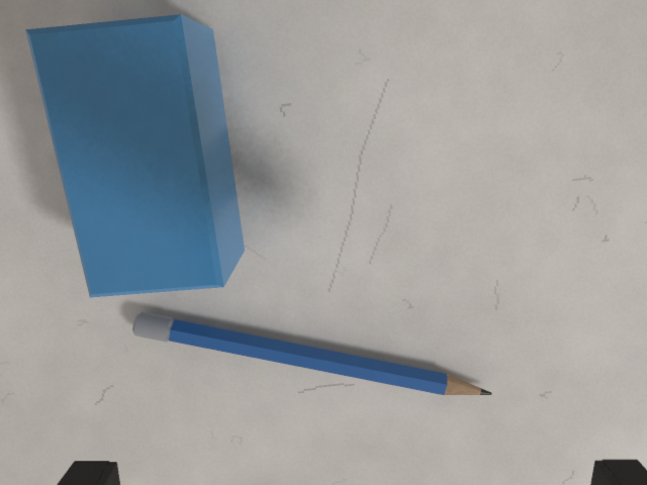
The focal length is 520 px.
Let me know the depth of the pencil @ (299, 356). Answer in a sentence.
The distance from the camera to the pencil @ (299, 356) is 0.162 meters.
What depth would a depth sensor at the camera report for the surface at (184, 38)? Answer in a sentence.
The estimated depth of the surface at (184, 38) from the camera is 0.113 meters.
Compared with the surface at (465, 156), is the block @ (142, 152) closer to the camera? True or false?
true
Which is at less depth: the surface at (179, 142) or the surface at (512, 278)? Answer in a sentence.
Between the surface at (179, 142) and the surface at (512, 278), the one that comes first in depth is the surface at (179, 142).
